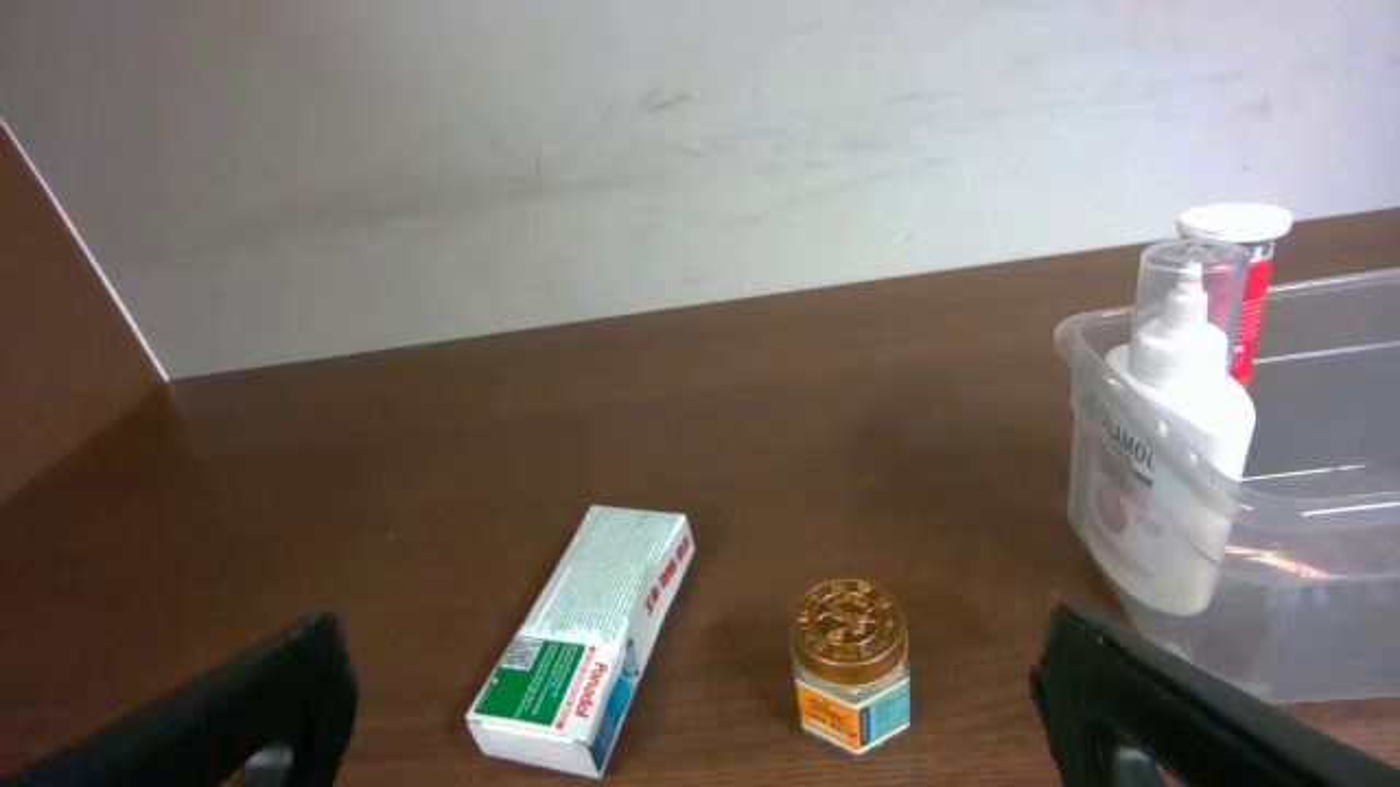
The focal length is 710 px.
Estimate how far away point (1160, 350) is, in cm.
25.1
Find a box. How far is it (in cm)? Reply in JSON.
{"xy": [547, 713], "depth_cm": 25.1}
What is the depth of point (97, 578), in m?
0.42
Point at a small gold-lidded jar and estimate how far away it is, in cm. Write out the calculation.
Location: (847, 624)
Edge pixels: (795, 666), (906, 666)
Span in the image = 906 - 795 = 111 px
Physical span: about 3.7 cm
Depth = focal length * physical span / span in the image = 710 * 3.7 / 111 = 23.7 cm
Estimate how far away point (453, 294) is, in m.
0.63
